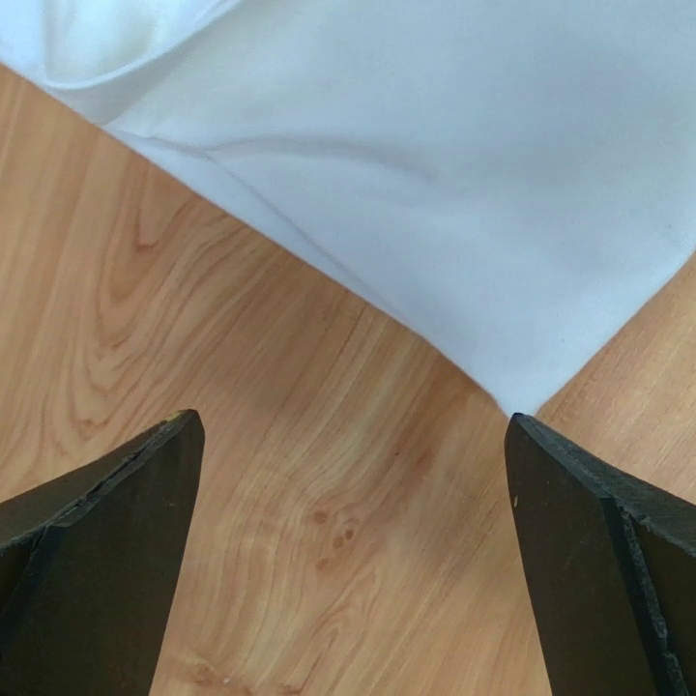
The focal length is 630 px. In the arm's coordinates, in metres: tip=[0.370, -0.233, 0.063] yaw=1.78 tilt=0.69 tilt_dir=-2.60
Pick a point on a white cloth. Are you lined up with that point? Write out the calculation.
White cloth: pixel (491, 153)
Where the gripper would land if lowered straight down: (397, 378)
Error right in the picture ≈ 0.026 m
Error up in the picture ≈ 0.067 m
Picture right, in the arm's axes = (cos(yaw), sin(yaw)) = (cos(1.78), sin(1.78)) = (-0.208, 0.978)
Picture up, in the arm's axes = (-sin(yaw), cos(yaw)) = (-0.978, -0.208)
Move = error right × picture right + error up × picture up = 0.026 × (-0.208, 0.978) + 0.067 × (-0.978, -0.208) = (-0.071, 0.011) m
New position = tip + move = (0.370, -0.233) + (-0.071, 0.011) = (0.299, -0.222) m
Distance to move = √((-0.071)² + 0.011²) = 0.072 m
Lined up (within 0.02 m)? 0.072 ≥ 0.02, so no
